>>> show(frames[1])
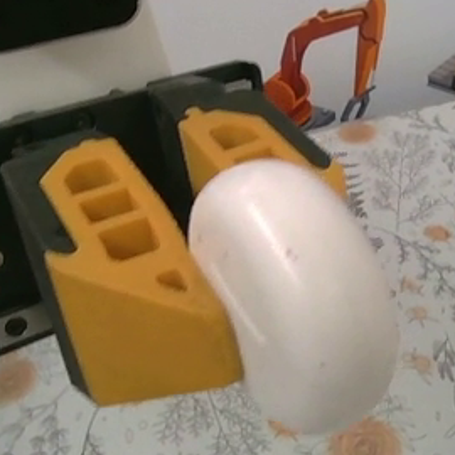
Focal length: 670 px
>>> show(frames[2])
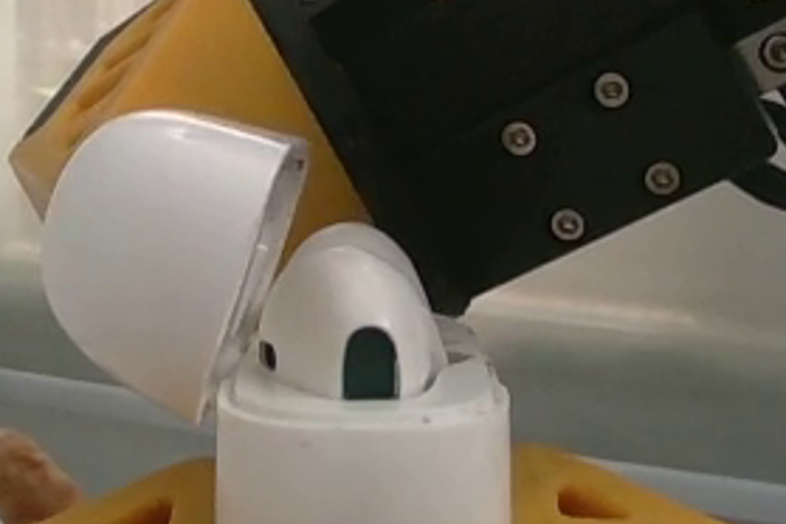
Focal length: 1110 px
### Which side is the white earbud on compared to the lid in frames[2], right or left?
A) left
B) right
B)

